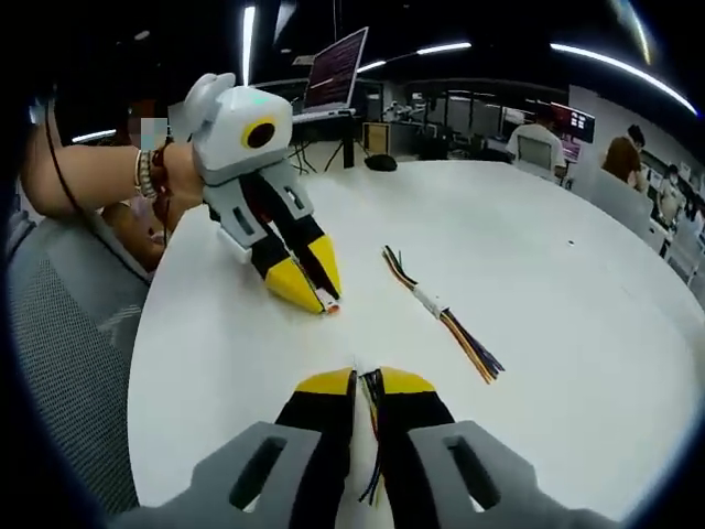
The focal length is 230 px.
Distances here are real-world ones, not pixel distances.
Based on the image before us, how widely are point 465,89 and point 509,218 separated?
17.592ft

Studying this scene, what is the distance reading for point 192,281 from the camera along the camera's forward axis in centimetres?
21.2

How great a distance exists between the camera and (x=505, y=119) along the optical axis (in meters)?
3.390

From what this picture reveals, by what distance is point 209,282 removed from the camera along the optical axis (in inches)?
8.33

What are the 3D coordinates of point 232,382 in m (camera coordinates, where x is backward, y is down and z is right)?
(-0.128, 0.079, -0.087)

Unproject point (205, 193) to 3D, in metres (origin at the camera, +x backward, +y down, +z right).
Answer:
(-0.146, -0.058, -0.122)

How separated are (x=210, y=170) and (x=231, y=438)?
0.584 ft

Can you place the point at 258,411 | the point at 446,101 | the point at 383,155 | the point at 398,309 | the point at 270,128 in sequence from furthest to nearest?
1. the point at 446,101
2. the point at 383,155
3. the point at 398,309
4. the point at 270,128
5. the point at 258,411

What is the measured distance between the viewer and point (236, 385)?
5.00 inches

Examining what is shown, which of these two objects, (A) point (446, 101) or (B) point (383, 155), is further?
(A) point (446, 101)

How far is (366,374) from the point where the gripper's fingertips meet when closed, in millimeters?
17

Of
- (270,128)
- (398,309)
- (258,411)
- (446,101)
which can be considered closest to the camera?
(258,411)

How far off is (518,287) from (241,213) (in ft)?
0.860

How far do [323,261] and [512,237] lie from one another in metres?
0.267

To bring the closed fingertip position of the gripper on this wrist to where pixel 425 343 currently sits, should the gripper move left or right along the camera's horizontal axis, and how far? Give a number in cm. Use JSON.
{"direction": "right", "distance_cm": 3.5}

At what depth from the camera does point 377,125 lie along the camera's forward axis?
4012 millimetres

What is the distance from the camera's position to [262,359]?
0.476 feet

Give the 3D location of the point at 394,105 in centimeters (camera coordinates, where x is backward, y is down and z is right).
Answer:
(-416.9, -356.7, 75.0)

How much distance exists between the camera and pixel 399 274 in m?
0.214

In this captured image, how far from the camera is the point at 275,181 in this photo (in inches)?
7.06

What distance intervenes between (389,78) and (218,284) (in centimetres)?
581.1

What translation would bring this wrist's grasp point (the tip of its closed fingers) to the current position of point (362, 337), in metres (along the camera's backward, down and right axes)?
(-0.035, -0.005, -0.010)

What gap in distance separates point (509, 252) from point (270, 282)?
0.267 m

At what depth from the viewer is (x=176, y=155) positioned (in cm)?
14.2

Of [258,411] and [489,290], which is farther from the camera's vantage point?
[489,290]

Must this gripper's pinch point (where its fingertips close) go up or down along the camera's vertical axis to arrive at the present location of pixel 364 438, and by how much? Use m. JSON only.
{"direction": "down", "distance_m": 0.040}

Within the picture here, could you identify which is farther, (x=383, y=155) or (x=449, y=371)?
(x=383, y=155)
